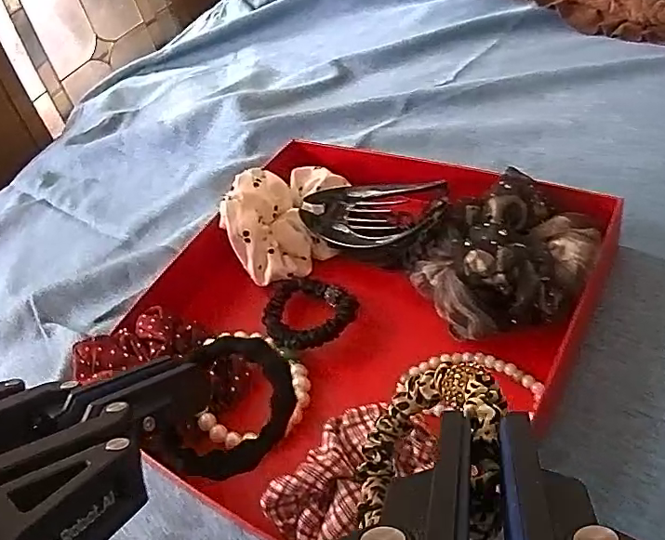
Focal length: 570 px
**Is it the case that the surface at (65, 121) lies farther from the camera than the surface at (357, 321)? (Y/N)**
Y

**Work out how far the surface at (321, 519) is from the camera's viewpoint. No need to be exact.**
I'd estimate 216 millimetres.

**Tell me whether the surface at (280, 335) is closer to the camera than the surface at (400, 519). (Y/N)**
N

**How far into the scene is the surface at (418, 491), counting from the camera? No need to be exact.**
Close to 95 millimetres.

